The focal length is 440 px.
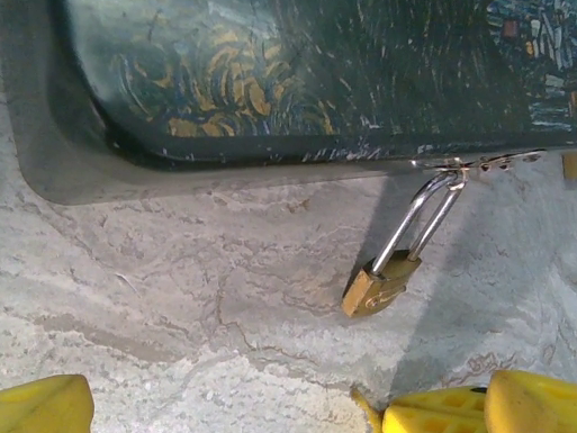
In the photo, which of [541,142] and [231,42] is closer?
[231,42]

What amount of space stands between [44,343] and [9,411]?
0.057m

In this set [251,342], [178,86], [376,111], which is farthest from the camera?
[251,342]

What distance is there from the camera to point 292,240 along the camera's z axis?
17.7cm

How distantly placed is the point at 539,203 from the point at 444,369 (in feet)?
0.466

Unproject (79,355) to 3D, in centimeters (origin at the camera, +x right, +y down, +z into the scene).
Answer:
(-6.2, 4.2, 12.8)

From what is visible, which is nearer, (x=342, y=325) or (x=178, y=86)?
(x=178, y=86)

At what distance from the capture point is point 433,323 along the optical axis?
226 millimetres

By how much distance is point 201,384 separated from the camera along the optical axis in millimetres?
150

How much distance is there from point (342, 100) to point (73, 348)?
0.348 ft

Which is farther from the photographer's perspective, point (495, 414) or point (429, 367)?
point (429, 367)

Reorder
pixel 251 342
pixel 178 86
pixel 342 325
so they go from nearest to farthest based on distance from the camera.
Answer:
pixel 178 86
pixel 251 342
pixel 342 325

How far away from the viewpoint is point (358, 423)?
0.191 metres

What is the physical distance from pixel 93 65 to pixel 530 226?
0.978 ft

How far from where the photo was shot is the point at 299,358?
0.574 feet

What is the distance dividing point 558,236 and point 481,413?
190 millimetres

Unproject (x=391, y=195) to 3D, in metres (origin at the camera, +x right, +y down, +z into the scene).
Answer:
(0.049, -0.010, 0.213)

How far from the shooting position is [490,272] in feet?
0.849

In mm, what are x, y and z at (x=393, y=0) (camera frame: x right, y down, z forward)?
(21, -43, 90)

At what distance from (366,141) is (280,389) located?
120 mm

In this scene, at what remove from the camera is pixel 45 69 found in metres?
0.059

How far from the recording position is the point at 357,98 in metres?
0.082

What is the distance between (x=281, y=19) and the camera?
0.239ft
